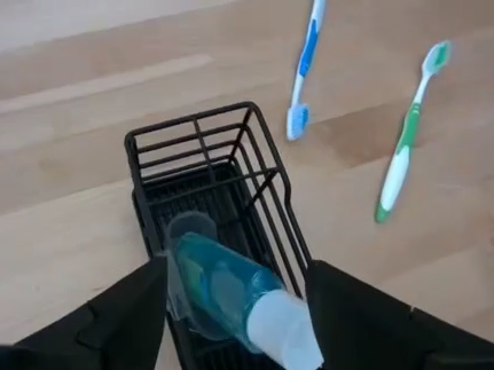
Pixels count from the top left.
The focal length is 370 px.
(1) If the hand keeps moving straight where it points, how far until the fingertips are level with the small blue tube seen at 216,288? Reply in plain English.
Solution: In the gripper's forward direction, the gap from the tips to the small blue tube seen at 216,288 measures 1.7 in.
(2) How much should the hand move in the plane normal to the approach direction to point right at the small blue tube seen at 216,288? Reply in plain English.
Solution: To line the gripper up with the small blue tube seen at 216,288 in its own frame, it should move 0.2 in left and 1.2 in down.
